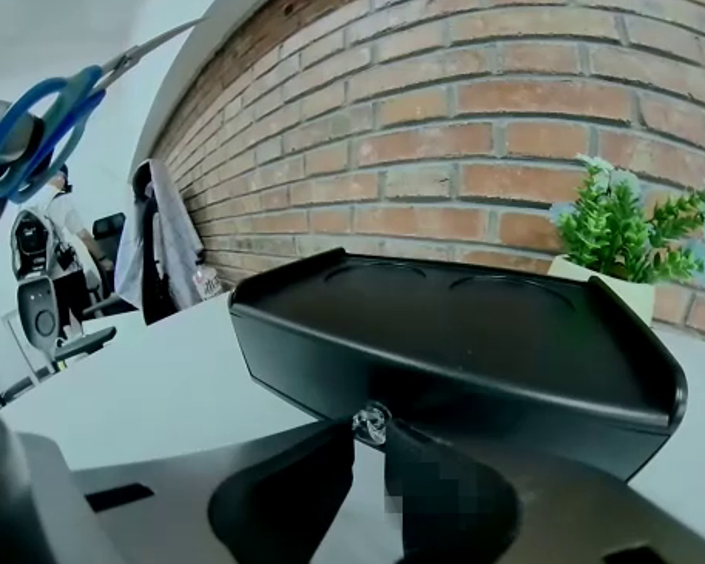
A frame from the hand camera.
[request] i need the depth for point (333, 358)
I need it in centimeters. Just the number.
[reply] 11.1
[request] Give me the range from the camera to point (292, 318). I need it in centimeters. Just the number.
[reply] 13.2
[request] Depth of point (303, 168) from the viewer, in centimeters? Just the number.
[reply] 48.7
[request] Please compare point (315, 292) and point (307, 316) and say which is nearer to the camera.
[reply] point (307, 316)
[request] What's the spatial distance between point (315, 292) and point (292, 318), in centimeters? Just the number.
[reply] 3.8
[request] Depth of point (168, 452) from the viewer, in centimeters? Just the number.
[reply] 11.7
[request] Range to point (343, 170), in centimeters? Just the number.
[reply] 42.4
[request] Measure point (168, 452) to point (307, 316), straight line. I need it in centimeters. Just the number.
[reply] 14.6
